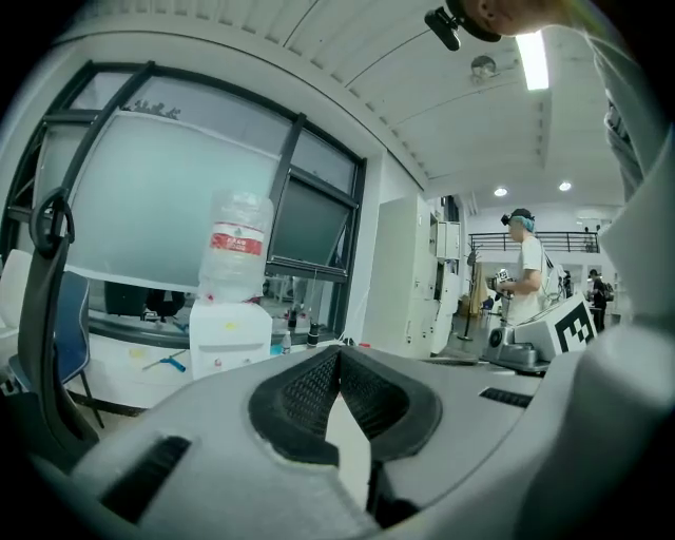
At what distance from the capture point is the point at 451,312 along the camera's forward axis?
1.801 meters

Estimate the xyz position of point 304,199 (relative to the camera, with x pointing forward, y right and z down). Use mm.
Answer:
(1398, -304, -637)

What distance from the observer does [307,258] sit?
1473 mm

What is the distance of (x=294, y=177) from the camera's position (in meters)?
1.279

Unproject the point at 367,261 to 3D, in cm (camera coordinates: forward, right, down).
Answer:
(158.3, 30.9, -7.0)

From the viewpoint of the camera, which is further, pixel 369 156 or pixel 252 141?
pixel 369 156

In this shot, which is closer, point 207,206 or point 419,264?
point 207,206

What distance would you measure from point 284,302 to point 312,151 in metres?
1.559

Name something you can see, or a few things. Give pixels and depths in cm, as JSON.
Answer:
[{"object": "dispenser", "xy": [227, 339], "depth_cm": 47.0}]

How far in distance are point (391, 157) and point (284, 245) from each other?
1.798 meters

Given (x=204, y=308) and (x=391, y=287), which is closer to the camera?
(x=204, y=308)

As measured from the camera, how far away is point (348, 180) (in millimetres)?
1760

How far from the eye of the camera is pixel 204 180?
0.883 m

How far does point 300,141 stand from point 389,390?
6.171ft

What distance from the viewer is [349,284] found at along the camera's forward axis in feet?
5.543

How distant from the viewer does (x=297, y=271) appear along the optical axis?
1341 mm

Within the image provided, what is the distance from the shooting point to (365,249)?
5.349 ft

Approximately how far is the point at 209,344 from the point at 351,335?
4.425 feet
